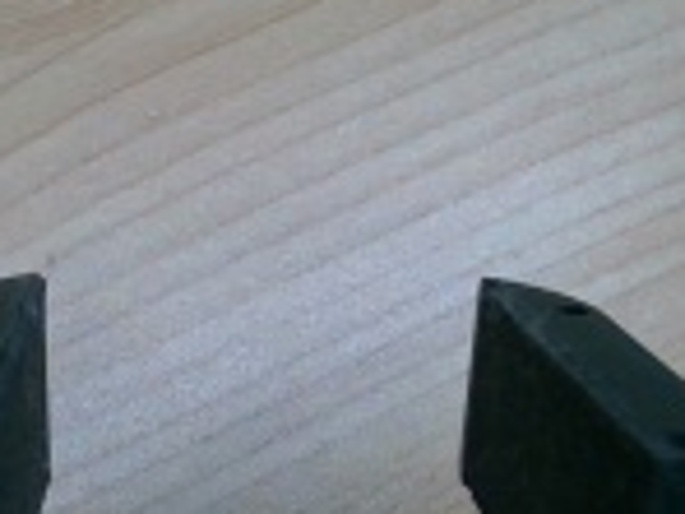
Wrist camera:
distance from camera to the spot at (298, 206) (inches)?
6.0 inches.
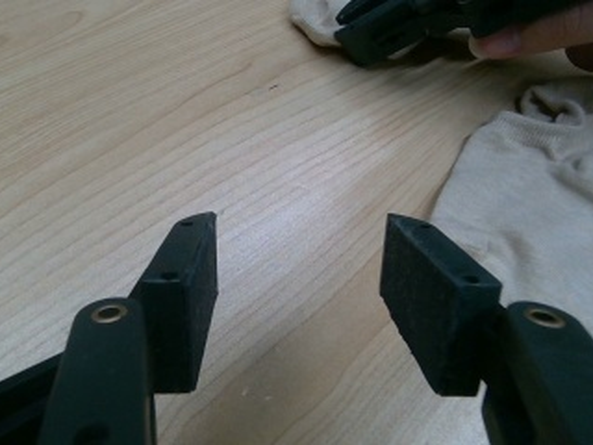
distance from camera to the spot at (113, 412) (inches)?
1.8 inches.
